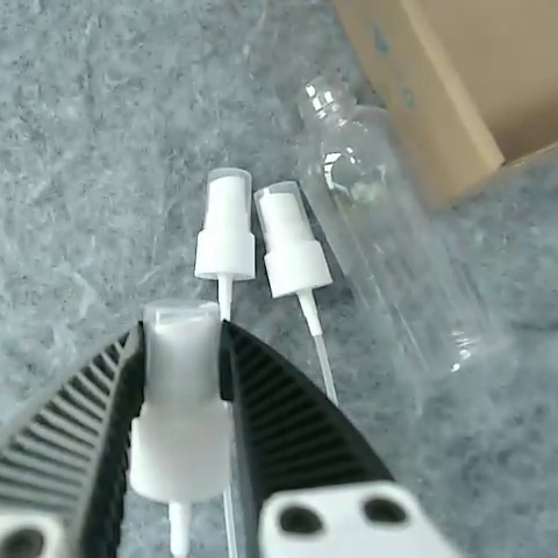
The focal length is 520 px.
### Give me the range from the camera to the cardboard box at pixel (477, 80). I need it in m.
The camera is 0.227 metres from the cardboard box at pixel (477, 80).

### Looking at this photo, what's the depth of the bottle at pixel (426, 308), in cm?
Close to 21.2 centimetres.

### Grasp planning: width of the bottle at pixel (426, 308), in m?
That'd be about 0.040 metres.

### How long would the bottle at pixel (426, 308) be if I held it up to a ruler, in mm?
137 millimetres end to end.

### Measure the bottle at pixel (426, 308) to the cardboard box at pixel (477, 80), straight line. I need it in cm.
Looks like 10.3 centimetres.

